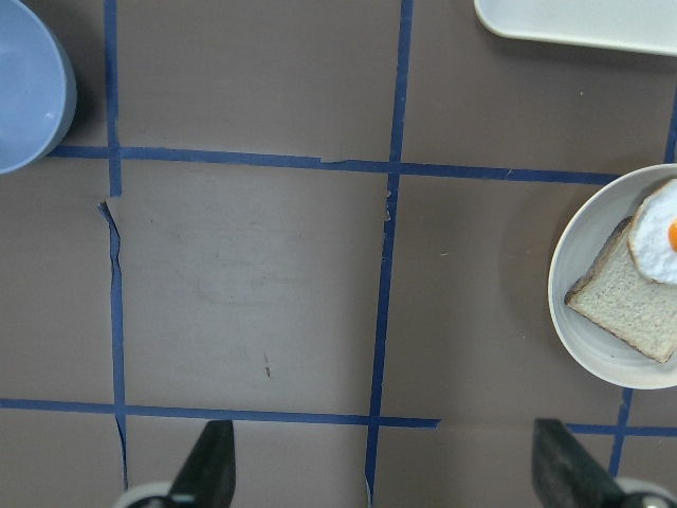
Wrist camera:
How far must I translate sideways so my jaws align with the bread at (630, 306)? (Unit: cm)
Maybe 24.2 cm to the right.
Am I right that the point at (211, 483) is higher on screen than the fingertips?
No.
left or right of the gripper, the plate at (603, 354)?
Right, no doubt.
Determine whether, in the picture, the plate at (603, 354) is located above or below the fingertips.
The plate at (603, 354) appears above the fingertips in the picture.
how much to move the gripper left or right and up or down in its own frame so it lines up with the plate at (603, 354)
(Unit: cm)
Move 22.8 cm to the right and 6.6 cm down.
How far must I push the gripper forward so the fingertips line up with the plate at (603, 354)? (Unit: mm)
290 mm more.
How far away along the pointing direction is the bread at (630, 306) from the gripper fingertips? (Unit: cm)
It's 27.6 cm.
